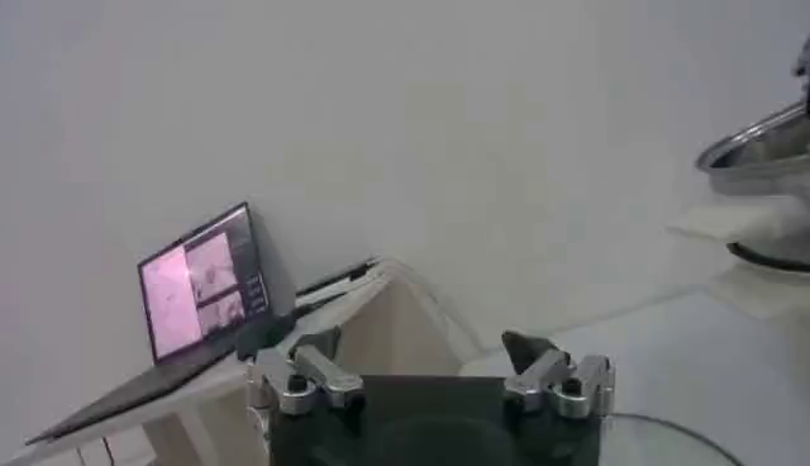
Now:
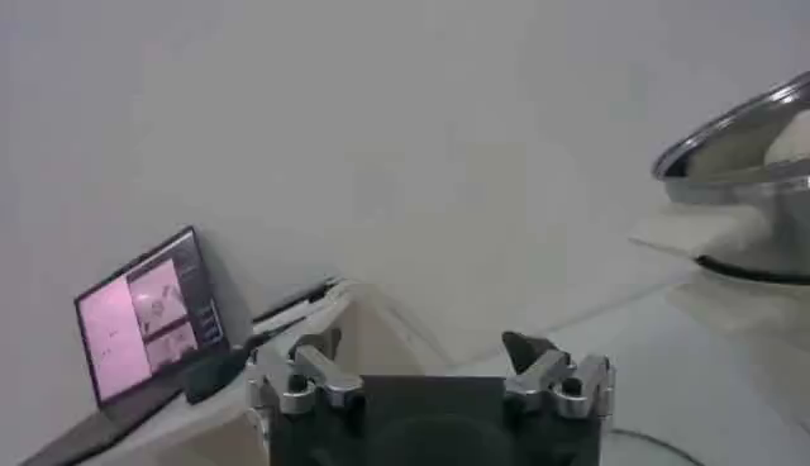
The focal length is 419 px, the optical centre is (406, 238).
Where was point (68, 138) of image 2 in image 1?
[140, 116]
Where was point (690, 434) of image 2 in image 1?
[718, 427]
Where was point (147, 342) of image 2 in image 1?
[199, 307]
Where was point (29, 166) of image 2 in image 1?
[106, 141]
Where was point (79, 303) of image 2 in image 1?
[141, 268]
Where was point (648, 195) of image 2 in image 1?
[695, 193]
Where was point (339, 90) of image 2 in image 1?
[390, 78]
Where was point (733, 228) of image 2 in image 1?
[770, 217]
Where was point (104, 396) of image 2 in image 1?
[159, 354]
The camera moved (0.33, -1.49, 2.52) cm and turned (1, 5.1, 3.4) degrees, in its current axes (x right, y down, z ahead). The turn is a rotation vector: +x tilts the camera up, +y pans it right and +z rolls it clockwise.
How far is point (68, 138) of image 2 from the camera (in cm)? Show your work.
In image 1: (140, 116)
Lens distortion: small
With the camera's turn undone = (140, 116) rotated by (-1, -5.1, -3.4) degrees = (79, 134)
Disparity in x = 79 - 68 = 11 px
Pixels from centre = 79 - 406 = -327 px
Depth = (focal length * move right - pixels from centre * move ahead) / disparity = (419 * 0.33 - (-327) * 2.52) / 11 = (138.27 - (-824.04)) / 11 = 962.31 / 11 = 87.5 cm
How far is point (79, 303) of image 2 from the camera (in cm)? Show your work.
In image 1: (141, 268)
Lens distortion: small
With the camera's turn undone = (141, 268) rotated by (-1, -5.1, -3.4) degrees = (88, 295)
Disparity in x = 88 - 79 = 9 px, too small to triangulate
Depth ~ 93.4 cm
